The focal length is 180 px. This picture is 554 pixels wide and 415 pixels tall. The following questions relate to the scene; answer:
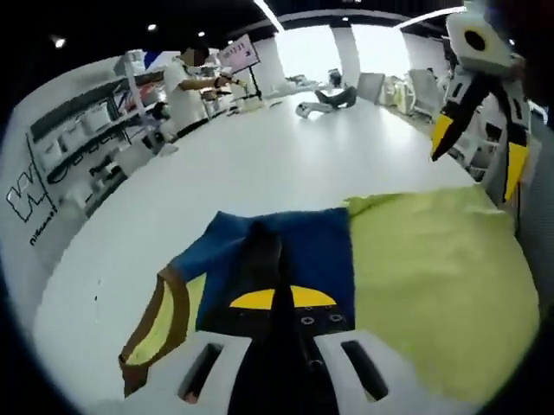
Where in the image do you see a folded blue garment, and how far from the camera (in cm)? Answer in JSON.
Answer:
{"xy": [320, 251], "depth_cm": 15.4}

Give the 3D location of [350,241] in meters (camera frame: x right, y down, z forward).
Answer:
(0.062, 0.031, 0.155)

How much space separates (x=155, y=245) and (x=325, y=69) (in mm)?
5620

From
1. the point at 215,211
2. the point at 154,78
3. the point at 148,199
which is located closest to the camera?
the point at 215,211

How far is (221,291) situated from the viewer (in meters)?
0.14

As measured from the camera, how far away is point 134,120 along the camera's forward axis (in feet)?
6.08

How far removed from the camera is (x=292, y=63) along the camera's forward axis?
3.96 meters

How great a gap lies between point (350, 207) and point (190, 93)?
141.1cm

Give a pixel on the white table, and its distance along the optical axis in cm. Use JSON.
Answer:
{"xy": [286, 156], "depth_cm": 34.4}

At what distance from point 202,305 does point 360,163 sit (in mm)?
279

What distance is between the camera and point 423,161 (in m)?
0.23

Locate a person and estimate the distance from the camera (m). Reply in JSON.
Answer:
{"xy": [186, 86], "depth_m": 0.924}

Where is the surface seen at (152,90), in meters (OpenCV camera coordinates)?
(-1.936, -1.760, 1.821)

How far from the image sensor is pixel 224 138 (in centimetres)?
60.6

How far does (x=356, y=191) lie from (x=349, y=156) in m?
0.10

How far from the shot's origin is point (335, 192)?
22.2cm

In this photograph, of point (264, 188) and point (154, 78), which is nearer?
point (264, 188)

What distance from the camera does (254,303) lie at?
8.7 cm

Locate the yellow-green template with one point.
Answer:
(433, 277)

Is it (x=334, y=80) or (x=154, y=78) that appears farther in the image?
(x=334, y=80)

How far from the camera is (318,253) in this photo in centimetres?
15.3
